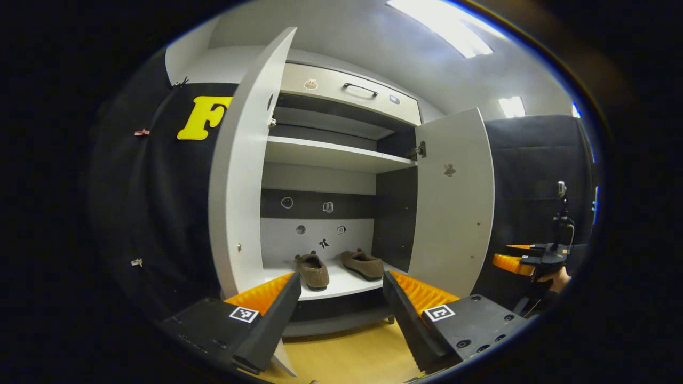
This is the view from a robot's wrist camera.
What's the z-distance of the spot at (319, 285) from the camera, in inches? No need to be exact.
Around 17 inches.
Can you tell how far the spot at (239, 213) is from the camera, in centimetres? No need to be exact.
Around 14 centimetres.
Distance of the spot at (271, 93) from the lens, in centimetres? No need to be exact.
Around 23 centimetres.
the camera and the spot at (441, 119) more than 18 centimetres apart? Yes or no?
Yes.
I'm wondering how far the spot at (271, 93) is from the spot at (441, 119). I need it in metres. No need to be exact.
Around 0.49 metres.
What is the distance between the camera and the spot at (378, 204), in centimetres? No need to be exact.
Around 75 centimetres.
